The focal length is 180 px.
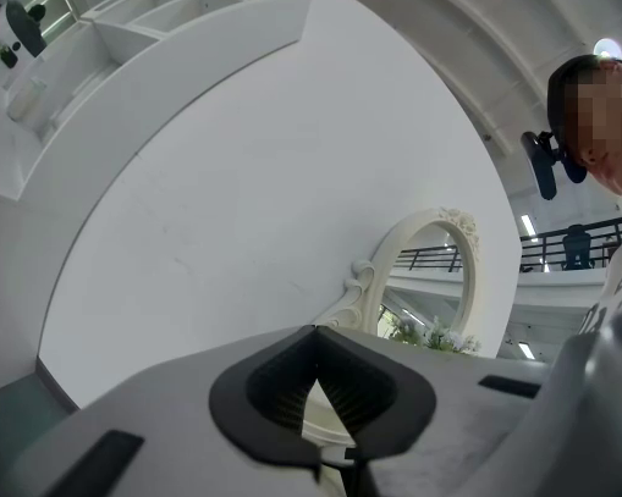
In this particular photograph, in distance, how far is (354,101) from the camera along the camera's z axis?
0.60 meters

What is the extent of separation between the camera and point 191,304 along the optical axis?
1.420 ft

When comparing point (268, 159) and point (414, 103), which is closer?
point (268, 159)

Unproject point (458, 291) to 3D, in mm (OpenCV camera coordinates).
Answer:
(619, 188, 648)

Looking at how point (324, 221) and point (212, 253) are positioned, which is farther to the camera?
point (324, 221)

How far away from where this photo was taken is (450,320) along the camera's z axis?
63.3 cm

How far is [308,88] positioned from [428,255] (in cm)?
77.6

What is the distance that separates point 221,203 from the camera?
1.538 feet

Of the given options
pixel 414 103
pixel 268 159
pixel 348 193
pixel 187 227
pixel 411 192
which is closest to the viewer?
pixel 187 227

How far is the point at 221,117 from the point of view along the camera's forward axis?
0.48 m

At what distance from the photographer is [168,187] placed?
1.431 ft

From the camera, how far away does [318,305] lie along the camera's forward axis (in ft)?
1.66

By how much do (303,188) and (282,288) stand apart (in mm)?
290

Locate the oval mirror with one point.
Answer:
[429, 280]

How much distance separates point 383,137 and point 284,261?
23.13 inches

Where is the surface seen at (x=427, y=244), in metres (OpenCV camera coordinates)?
(0.426, -0.010, 0.612)

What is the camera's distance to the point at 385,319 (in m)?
0.58

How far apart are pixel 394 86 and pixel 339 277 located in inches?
37.14
